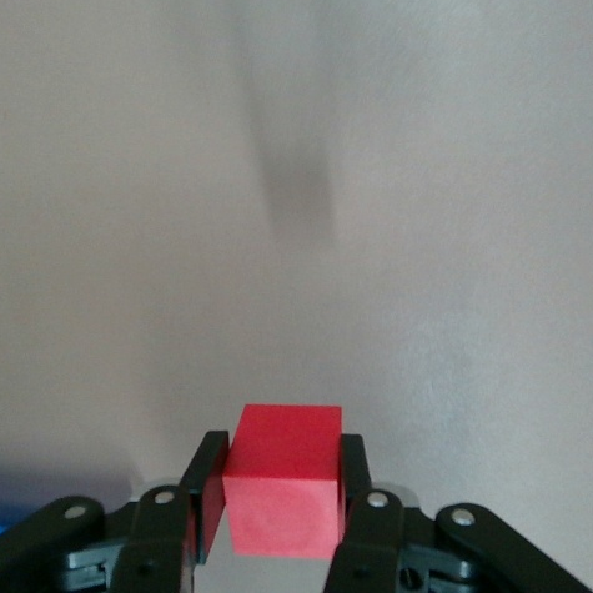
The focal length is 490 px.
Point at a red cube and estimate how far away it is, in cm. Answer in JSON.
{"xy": [282, 462], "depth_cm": 13.9}
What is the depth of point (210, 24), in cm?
23.8
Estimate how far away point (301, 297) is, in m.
0.28
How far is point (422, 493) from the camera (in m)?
0.32
